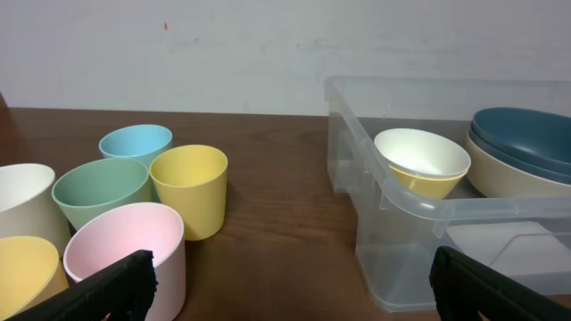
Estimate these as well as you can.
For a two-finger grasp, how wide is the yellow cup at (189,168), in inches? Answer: I'd say 2.6 in.
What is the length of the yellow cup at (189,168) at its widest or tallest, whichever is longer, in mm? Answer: My estimate is 103 mm.
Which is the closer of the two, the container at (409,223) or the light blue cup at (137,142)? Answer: The container is closest.
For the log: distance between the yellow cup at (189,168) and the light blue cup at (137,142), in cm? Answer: approx 8.4 cm
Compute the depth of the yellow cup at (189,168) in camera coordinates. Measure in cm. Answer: That's 33.3 cm.
